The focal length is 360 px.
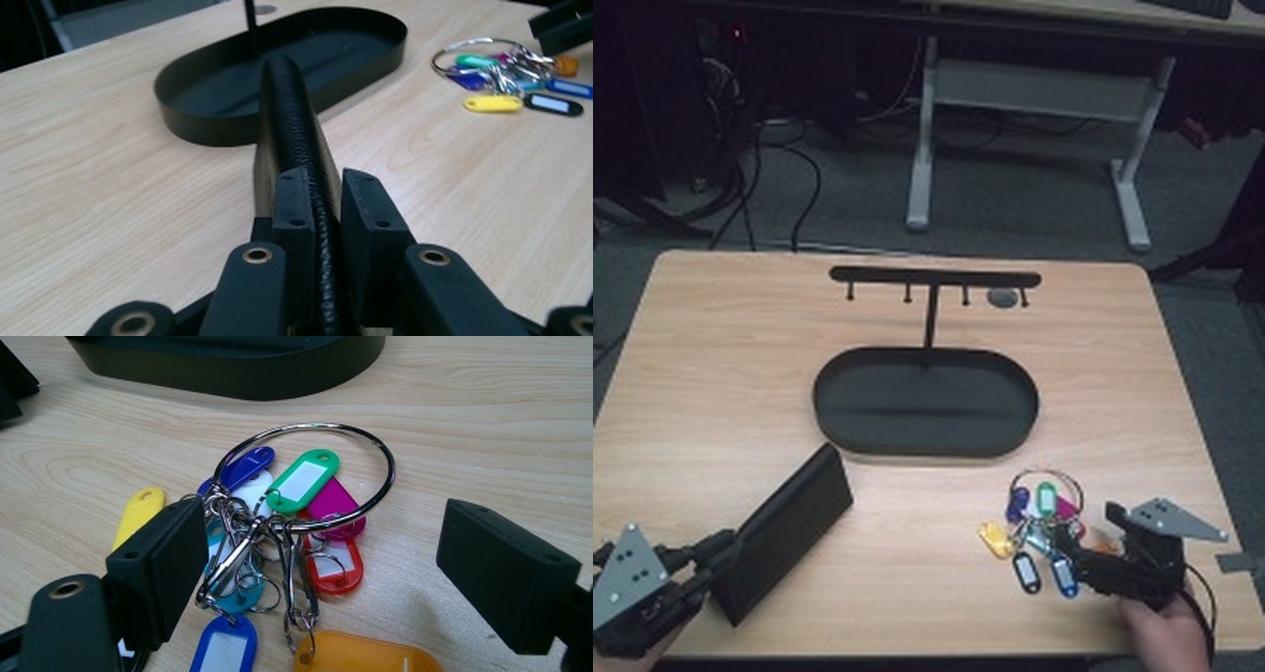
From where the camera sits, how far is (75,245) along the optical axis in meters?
0.24

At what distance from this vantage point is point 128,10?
1.50 metres

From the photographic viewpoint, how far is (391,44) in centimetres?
44.5

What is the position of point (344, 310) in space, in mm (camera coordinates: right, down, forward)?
(12, 34, 85)

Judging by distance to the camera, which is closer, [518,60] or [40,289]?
[40,289]

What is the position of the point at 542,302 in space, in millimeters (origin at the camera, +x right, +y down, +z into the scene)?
(132, 72, 194)

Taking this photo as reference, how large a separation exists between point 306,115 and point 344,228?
0.318ft

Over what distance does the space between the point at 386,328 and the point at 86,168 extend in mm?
294

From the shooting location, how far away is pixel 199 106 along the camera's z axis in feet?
1.20

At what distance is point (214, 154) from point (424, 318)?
263 millimetres

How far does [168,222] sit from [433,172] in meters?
0.20

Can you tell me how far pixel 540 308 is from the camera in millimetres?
192

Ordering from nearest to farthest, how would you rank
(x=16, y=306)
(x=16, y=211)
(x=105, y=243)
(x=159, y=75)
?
(x=16, y=306)
(x=105, y=243)
(x=16, y=211)
(x=159, y=75)

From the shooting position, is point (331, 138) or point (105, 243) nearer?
point (105, 243)

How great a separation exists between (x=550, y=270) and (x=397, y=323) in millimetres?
183

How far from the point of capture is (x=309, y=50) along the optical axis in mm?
451

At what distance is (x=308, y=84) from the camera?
0.39 m

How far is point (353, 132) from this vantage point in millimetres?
319

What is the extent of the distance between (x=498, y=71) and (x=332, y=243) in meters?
0.33

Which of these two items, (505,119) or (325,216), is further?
(505,119)

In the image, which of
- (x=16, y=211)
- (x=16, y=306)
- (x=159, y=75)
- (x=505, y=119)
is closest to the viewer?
(x=16, y=306)

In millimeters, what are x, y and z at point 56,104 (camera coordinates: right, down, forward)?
(-259, -68, 385)

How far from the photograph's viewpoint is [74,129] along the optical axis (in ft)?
1.13
